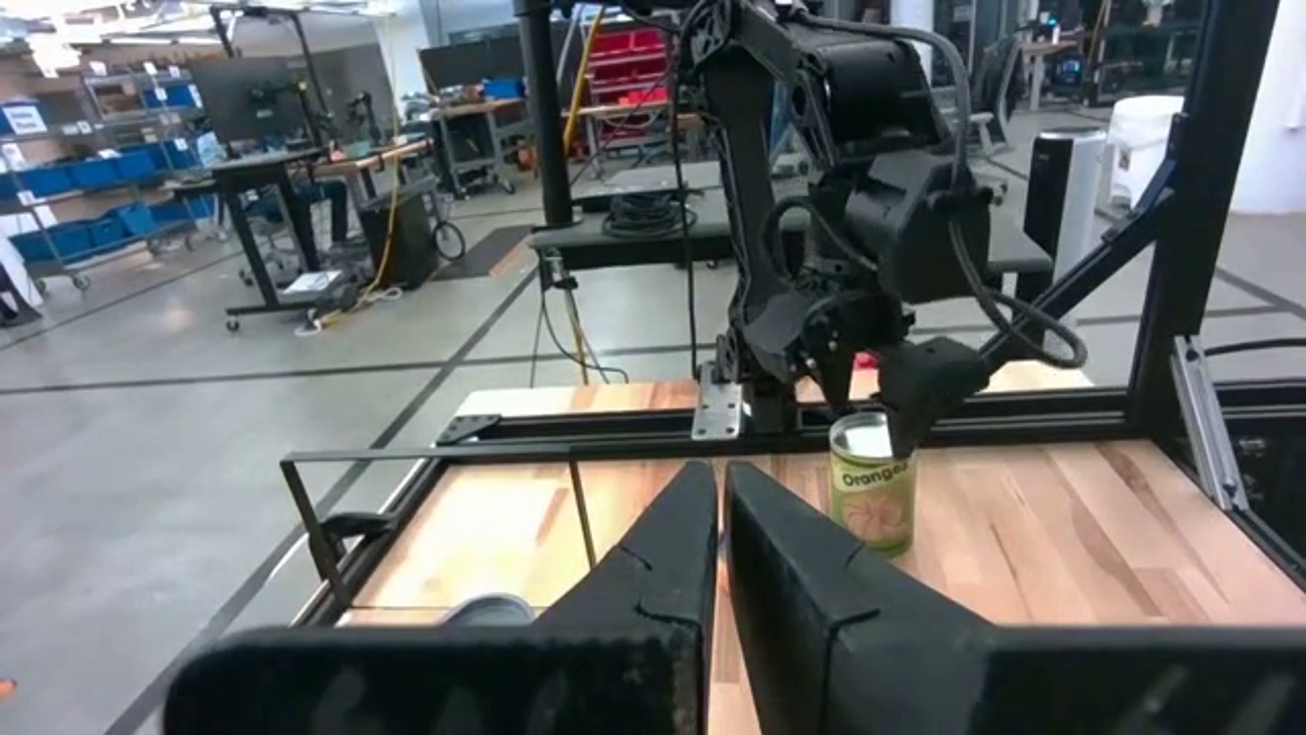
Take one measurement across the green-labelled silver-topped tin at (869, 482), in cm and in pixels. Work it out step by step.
Real size ≈ 6.2 cm
Edge pixels: (831, 482), (913, 482)
Size in the image = 913 − 831 = 82 px
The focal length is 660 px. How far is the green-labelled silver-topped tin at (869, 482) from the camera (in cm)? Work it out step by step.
Distance = focal length × real size ÷ size in the image = 660 × 6.2 ÷ 82 = 49.9 cm
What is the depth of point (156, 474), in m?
2.511
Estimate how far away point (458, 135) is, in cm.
546.3
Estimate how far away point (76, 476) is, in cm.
258.5
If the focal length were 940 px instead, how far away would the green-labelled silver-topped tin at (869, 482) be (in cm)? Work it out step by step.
Distance = focal length × real size ÷ size in the image = 940 × 6.2 ÷ 82 = 71.1 cm
